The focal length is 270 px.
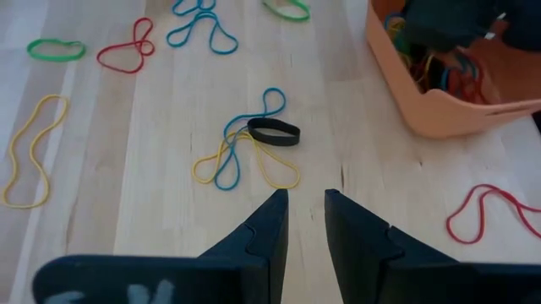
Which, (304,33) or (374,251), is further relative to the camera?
(304,33)

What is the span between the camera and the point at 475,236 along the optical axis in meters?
0.268

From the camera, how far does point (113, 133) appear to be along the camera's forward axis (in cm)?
31.8

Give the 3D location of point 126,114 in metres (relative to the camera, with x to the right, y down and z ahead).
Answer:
(-0.176, -0.049, 0.327)

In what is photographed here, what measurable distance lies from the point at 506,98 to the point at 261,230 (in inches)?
13.57

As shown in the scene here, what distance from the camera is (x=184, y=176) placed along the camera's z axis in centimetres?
29.7

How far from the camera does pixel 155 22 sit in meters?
0.378

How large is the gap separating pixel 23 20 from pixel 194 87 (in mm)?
281

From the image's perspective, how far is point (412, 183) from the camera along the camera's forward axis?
0.947ft

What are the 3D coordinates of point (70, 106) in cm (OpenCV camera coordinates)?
(-24.8, -5.9, 33.2)

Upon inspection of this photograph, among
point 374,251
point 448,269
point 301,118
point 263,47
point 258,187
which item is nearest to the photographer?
point 448,269

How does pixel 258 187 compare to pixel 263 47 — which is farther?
pixel 263 47

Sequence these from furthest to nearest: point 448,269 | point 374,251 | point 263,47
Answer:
point 263,47 → point 374,251 → point 448,269

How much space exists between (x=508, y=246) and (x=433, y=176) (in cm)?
9.2

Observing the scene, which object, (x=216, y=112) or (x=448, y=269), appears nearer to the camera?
(x=448, y=269)

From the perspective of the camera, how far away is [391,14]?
324 mm

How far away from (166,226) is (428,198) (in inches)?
10.73

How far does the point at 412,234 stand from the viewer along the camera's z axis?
0.270 meters

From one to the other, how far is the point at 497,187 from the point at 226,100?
311mm

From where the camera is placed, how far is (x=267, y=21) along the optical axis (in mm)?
374

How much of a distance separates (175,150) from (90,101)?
13.2cm

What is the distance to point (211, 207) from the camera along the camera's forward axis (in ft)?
0.932

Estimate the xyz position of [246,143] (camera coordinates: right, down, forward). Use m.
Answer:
(-0.030, -0.012, 0.309)
